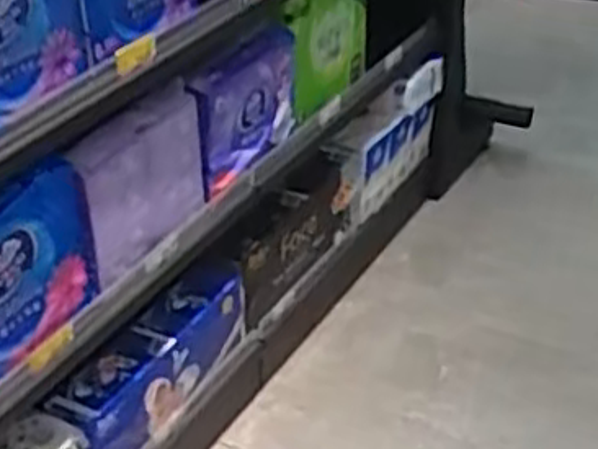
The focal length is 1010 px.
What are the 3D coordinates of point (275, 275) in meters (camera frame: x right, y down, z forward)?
(-0.050, 0.107, 2.117)

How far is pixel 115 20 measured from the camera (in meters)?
1.470

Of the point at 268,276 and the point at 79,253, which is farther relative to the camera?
the point at 268,276

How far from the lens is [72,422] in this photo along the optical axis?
1622 mm

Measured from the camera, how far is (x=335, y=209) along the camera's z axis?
2.454 meters

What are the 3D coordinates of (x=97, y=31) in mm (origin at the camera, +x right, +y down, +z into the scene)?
(-291, -278, 1448)

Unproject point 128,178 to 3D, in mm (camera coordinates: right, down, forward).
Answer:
(-268, -72, 1574)

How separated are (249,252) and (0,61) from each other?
864mm

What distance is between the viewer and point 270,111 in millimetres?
1949

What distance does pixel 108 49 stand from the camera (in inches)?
57.77

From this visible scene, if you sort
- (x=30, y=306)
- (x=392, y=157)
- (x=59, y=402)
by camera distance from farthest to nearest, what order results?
(x=392, y=157) > (x=59, y=402) > (x=30, y=306)

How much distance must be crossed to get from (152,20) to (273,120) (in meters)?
0.444

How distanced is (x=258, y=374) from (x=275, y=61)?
693mm

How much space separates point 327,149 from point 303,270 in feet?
1.044

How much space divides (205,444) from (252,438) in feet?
0.323

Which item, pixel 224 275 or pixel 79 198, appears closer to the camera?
pixel 79 198

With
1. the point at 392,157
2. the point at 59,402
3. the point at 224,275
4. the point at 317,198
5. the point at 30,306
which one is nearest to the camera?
the point at 30,306

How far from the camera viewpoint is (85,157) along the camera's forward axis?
1.458m

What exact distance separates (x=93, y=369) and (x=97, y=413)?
116 mm

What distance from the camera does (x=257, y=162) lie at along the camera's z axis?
2005mm

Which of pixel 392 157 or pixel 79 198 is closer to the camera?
pixel 79 198

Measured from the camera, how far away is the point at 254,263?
6.818 feet

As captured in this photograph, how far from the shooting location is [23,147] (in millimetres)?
1374
